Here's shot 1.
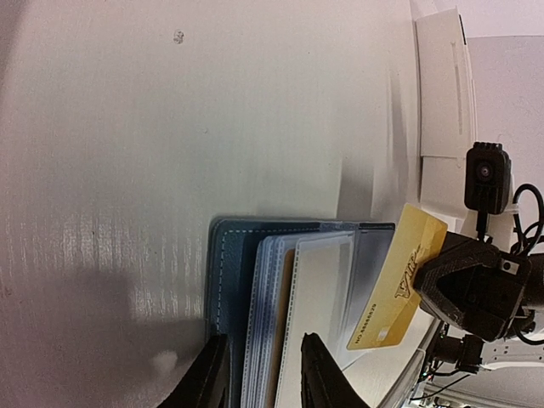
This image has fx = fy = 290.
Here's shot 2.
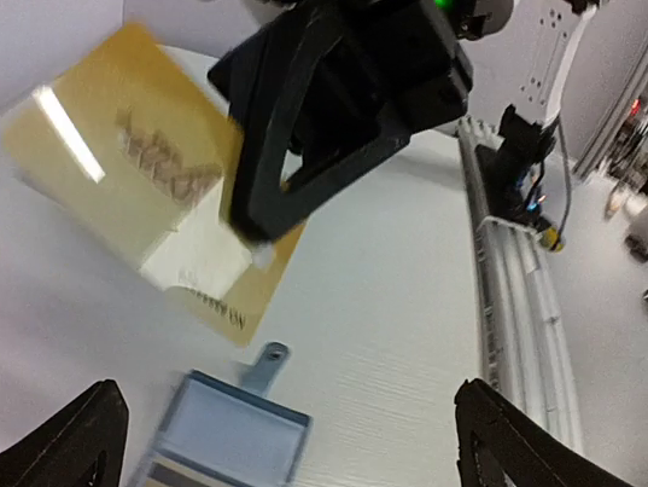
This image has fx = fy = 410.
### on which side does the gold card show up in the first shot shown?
right

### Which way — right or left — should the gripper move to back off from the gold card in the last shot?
right

